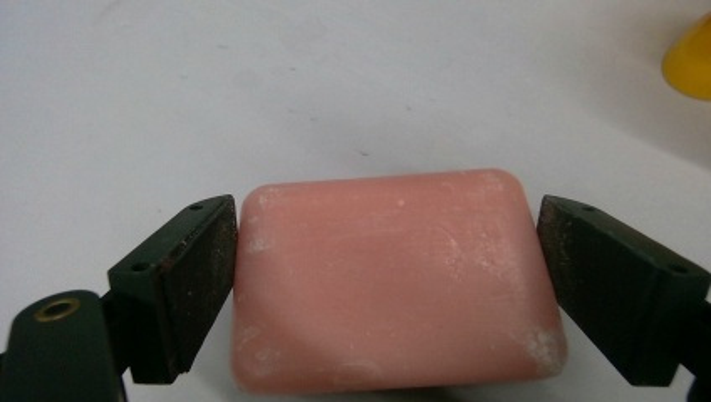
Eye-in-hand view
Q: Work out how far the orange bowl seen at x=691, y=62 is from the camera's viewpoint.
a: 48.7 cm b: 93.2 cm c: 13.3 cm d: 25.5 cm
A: c
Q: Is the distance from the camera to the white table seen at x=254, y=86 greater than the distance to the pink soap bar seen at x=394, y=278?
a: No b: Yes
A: b
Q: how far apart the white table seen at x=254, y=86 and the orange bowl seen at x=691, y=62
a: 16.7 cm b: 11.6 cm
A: a
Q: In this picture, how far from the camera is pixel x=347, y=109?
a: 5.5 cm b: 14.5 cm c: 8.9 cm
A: b
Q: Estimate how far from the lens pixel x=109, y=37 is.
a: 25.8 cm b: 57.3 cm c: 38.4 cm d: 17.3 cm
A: d
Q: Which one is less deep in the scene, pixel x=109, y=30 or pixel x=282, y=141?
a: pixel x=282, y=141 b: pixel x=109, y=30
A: a
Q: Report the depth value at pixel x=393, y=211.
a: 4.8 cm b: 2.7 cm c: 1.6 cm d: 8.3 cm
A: d
